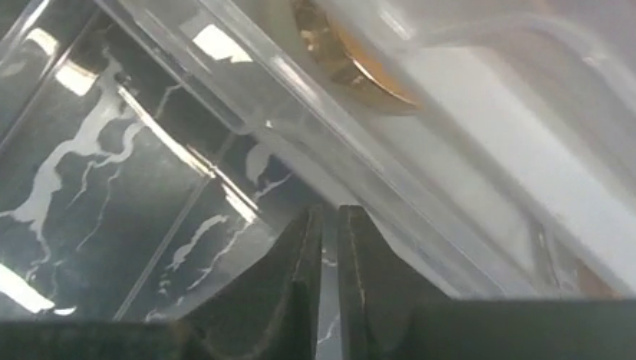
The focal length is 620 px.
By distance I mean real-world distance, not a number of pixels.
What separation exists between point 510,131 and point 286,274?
0.133 ft

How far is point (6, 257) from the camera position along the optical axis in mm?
210

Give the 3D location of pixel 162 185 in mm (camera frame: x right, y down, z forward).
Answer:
(-55, 2, 226)

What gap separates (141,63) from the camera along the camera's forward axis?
8.74 inches

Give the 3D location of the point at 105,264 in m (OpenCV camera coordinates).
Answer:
(-0.074, 0.029, 0.220)

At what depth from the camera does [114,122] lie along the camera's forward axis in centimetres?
22.0

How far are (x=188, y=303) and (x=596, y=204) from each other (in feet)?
0.193

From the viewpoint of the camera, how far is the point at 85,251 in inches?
8.58

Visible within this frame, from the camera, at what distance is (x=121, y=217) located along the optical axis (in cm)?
22.1

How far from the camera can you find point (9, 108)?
0.209 meters

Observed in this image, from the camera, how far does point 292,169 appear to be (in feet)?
0.788

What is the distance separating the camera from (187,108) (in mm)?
228

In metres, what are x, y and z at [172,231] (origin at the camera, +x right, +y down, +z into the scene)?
(-0.052, 0.018, 0.227)

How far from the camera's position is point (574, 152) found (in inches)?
3.40

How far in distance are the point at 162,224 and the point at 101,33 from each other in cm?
7.1
